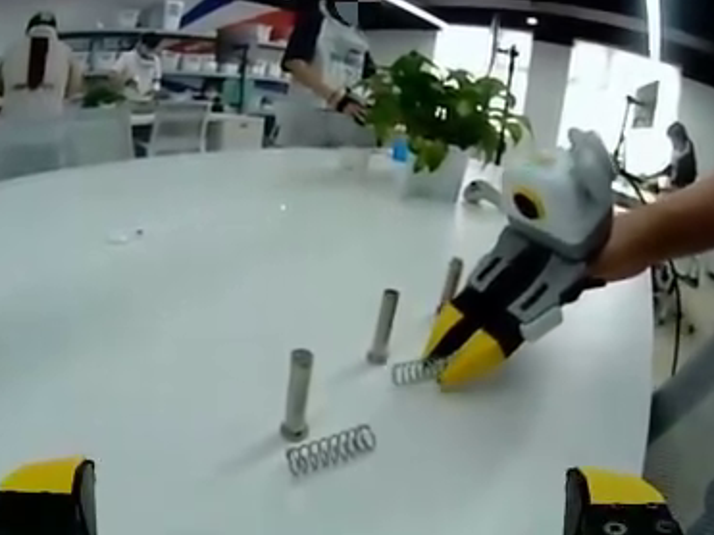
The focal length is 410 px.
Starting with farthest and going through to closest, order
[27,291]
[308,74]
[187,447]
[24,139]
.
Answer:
[308,74], [24,139], [27,291], [187,447]

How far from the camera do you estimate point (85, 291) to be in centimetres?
32.4

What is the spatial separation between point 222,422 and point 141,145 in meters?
3.082

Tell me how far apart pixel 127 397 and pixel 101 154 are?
3.423 ft

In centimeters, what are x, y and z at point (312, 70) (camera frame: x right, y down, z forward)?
(-15.6, -72.1, 135.8)

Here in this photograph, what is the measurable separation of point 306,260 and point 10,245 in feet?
1.305

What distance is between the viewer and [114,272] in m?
0.370

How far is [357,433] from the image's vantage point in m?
0.223

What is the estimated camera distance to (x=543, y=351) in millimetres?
345

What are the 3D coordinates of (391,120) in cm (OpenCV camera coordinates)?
(8.1, -33.8, 89.1)

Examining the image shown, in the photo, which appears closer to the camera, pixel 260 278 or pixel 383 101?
pixel 260 278

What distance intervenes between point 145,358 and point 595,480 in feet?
0.901

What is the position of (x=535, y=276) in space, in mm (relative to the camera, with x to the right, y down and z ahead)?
(139, 6, 294)

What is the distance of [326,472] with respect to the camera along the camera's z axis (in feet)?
0.645

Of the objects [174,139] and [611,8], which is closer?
[174,139]

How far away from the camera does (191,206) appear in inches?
24.03

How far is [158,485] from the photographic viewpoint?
0.165 metres

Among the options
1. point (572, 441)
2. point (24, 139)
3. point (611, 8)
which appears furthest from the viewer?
point (611, 8)

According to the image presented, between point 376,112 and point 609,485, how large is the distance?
929mm

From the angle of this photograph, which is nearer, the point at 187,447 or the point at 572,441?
the point at 187,447

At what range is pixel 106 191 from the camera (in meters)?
0.661

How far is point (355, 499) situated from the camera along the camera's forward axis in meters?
0.183

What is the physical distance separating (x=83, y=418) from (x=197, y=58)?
17.080 ft
